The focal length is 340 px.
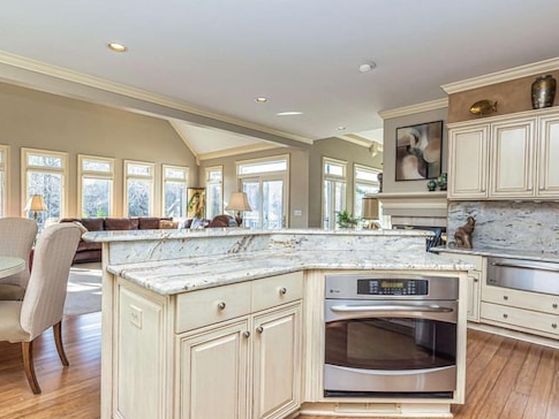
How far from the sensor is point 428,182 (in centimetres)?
457

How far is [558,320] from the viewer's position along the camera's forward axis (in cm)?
294

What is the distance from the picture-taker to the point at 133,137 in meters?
8.79

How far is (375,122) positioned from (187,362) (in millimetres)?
5379

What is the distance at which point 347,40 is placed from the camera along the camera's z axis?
9.88 ft

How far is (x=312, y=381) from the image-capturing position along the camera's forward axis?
190 cm

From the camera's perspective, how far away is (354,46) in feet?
10.2

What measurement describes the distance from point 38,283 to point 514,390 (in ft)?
10.4

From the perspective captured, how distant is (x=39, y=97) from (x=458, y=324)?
8699 mm

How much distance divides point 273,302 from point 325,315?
0.36m

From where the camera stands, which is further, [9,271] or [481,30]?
[481,30]

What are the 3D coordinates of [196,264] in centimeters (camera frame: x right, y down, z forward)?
(-44, 29, 178)

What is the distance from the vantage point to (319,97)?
15.0 feet

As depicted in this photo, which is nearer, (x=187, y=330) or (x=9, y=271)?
(x=187, y=330)

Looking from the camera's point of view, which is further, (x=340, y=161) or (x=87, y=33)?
(x=340, y=161)

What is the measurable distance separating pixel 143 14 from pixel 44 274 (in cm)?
203

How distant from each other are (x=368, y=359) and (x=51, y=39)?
3.66 metres

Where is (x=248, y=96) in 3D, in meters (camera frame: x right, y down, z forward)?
(-0.42, -1.52, 4.58)

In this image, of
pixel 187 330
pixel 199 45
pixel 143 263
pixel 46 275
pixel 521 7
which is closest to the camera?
pixel 187 330

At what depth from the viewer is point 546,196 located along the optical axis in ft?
10.7

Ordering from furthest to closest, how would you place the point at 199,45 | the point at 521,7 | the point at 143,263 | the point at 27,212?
the point at 27,212 > the point at 199,45 > the point at 521,7 > the point at 143,263

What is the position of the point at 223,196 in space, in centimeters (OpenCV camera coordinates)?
(-161, -37, 960)

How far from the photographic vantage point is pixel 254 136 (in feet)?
20.6
